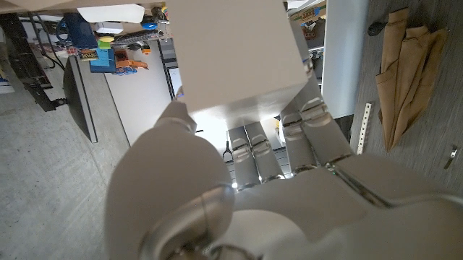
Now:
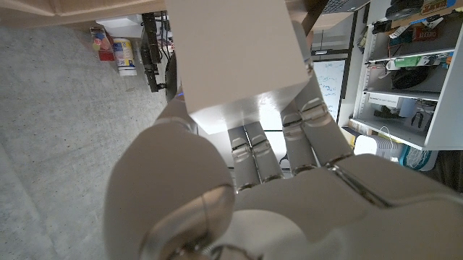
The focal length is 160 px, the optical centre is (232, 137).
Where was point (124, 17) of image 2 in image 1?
out of view
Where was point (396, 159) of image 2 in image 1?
hidden
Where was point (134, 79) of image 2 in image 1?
[12, 97]
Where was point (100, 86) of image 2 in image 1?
out of view
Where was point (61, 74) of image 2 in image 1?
out of view
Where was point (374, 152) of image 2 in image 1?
hidden
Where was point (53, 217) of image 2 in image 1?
out of view
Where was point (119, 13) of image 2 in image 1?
out of view
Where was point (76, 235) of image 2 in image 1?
out of view
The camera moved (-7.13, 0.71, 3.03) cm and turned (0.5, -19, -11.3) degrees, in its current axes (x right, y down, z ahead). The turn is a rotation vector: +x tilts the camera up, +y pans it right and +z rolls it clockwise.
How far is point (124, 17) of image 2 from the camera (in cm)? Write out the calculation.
Match in image 1: out of view, so can't triangulate
Estimated depth ≈ 62.1 cm
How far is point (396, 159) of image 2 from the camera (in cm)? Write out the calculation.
Match in image 1: hidden, so can't triangulate
Estimated depth ≈ 152.0 cm
